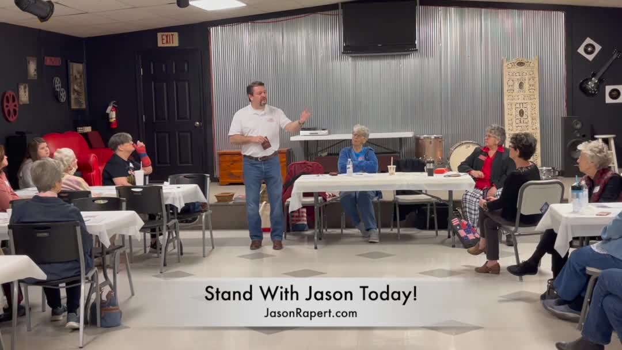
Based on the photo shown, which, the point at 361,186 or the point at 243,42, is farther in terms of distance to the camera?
the point at 243,42

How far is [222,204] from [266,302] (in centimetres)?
355

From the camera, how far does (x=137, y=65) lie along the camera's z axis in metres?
12.1

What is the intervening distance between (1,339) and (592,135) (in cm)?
962

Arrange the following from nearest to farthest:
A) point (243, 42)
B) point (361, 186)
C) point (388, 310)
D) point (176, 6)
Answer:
point (388, 310)
point (361, 186)
point (176, 6)
point (243, 42)

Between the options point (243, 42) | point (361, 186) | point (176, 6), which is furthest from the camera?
point (243, 42)

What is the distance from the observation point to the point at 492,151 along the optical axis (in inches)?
259

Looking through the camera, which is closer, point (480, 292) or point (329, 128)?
point (480, 292)

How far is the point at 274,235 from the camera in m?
6.76

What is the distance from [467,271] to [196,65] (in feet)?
24.7

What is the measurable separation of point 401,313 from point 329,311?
0.45 metres

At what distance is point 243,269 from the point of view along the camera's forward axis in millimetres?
5906

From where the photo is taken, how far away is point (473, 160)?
6812 mm

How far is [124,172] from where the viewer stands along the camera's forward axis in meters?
6.57

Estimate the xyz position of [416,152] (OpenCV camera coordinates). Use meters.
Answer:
(1.64, -0.35, 11.29)

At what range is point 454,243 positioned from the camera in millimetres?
6668

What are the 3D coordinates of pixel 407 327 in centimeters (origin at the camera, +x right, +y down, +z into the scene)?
(56, 88, 418)

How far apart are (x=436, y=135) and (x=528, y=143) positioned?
19.0 ft

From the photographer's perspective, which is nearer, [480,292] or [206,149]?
[480,292]

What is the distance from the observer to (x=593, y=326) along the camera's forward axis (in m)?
3.30

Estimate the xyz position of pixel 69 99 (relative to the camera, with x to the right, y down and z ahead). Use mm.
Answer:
(-3892, -1214, 11672)

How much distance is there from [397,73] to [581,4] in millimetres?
2944

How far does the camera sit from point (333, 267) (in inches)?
232
